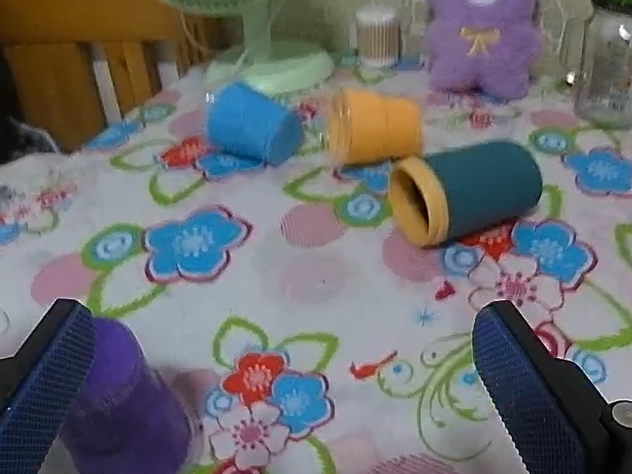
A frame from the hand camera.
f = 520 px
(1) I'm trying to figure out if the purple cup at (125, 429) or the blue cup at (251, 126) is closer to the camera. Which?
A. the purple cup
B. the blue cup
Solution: A
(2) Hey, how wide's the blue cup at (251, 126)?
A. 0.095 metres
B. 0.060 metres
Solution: B
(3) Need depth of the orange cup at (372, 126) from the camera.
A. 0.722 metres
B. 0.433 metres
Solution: B
